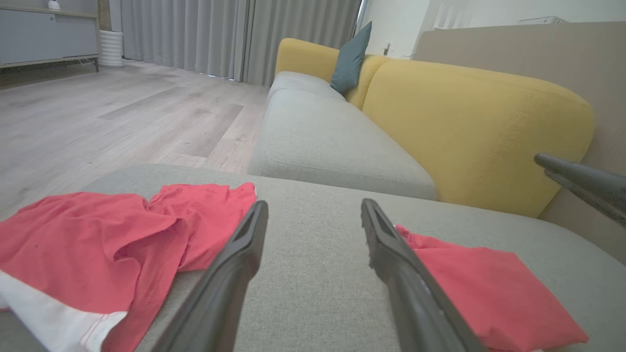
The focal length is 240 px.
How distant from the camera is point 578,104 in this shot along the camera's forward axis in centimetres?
57.1

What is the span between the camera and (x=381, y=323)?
234 mm

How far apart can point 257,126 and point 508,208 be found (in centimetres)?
164.5

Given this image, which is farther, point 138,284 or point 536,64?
point 536,64

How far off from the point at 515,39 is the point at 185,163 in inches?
60.24

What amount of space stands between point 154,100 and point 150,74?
1.137 metres

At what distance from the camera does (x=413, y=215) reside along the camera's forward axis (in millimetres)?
431

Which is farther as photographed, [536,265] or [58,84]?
[58,84]

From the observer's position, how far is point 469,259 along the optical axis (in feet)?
0.876

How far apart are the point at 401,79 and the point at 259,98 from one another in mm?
1979

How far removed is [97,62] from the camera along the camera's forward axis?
2271 mm

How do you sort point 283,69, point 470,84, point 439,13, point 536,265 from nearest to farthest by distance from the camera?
point 536,265 < point 470,84 < point 439,13 < point 283,69

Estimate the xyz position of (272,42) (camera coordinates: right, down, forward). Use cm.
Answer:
(-56.1, -200.1, 326.6)

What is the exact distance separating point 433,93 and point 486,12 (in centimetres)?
108.1

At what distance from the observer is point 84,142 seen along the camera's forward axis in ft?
3.644

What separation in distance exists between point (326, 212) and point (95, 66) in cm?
317.0

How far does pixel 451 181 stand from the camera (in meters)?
0.727

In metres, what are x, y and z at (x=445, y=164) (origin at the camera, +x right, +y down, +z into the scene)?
(0.424, -0.072, 0.763)

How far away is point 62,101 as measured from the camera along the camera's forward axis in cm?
147.2

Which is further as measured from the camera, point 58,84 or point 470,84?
point 58,84

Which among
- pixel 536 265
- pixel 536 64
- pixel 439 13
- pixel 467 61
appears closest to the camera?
pixel 536 265

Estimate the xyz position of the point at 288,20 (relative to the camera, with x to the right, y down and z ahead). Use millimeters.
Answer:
(-335, -2233, 3159)

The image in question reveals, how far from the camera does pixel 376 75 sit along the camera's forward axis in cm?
148.1
